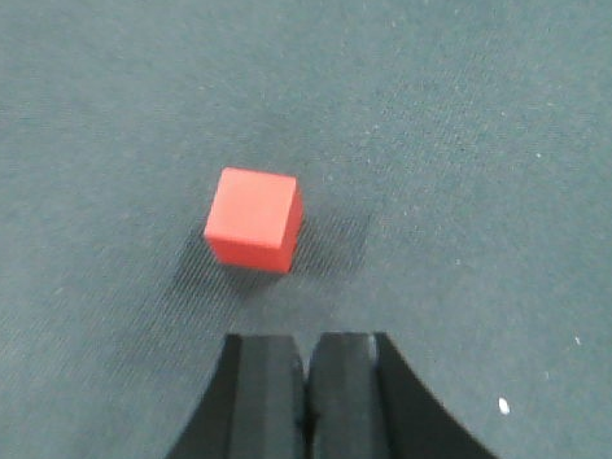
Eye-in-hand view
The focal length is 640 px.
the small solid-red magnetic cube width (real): 4 cm.
